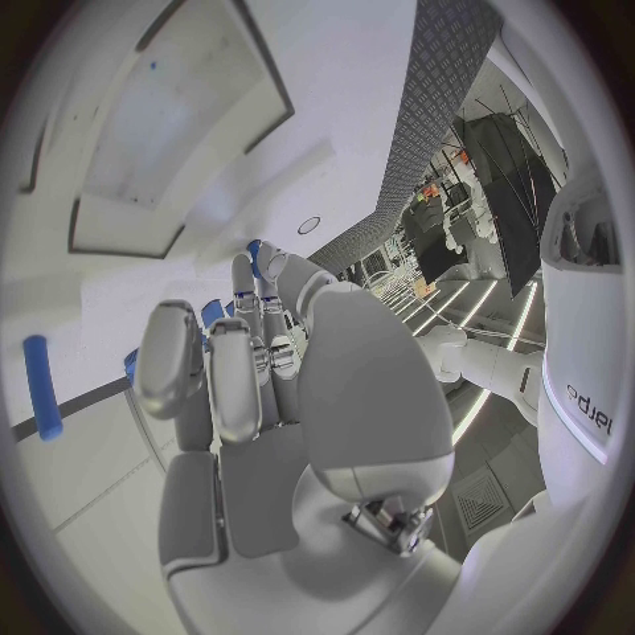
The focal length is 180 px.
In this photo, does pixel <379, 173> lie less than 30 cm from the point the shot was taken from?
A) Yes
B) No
A
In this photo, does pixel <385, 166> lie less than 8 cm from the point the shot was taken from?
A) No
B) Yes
A
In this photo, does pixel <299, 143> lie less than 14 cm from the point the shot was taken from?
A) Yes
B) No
A
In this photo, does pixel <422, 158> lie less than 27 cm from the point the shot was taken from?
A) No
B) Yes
B
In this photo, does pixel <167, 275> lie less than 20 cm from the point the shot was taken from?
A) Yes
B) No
A
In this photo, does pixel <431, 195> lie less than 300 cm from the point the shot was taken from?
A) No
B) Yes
B
